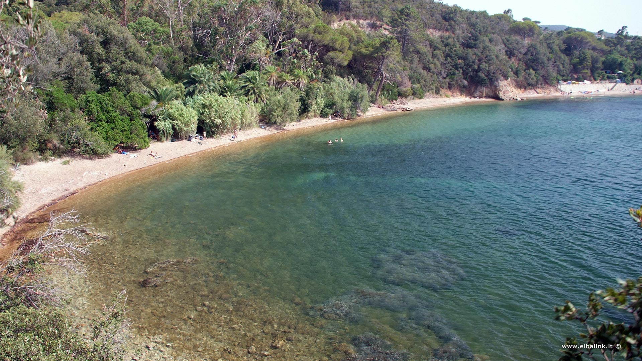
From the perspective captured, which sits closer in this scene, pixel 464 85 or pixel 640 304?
pixel 640 304

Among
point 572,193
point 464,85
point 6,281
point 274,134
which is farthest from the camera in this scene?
point 464,85

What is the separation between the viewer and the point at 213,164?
30938 millimetres

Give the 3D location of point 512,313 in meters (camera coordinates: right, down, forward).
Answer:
(6.77, 4.68, 12.91)

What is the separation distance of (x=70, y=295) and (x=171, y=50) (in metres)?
39.6

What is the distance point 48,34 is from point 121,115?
28.2 ft

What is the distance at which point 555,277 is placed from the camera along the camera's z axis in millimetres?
14766

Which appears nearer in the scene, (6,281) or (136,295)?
(6,281)

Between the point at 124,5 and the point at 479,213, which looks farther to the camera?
the point at 124,5

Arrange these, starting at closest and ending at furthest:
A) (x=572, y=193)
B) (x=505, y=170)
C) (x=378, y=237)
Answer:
(x=378, y=237) < (x=572, y=193) < (x=505, y=170)

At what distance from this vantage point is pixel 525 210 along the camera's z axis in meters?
21.0

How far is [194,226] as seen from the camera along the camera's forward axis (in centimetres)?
1977

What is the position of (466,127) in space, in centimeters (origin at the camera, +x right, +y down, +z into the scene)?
(1910, -691, 4800)

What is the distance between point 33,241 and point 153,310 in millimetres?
7247

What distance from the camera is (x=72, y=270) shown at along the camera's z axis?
1467 centimetres

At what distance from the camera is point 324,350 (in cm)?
1124

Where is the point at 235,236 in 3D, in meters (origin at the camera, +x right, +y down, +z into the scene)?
(-4.39, 2.85, 18.73)

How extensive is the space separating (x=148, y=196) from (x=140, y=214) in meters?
3.02

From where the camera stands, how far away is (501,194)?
23.7 meters

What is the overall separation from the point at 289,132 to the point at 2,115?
26599 millimetres

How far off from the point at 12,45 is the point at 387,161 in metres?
28.4

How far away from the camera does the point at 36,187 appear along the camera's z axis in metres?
23.2

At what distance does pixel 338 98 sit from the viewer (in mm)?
52031
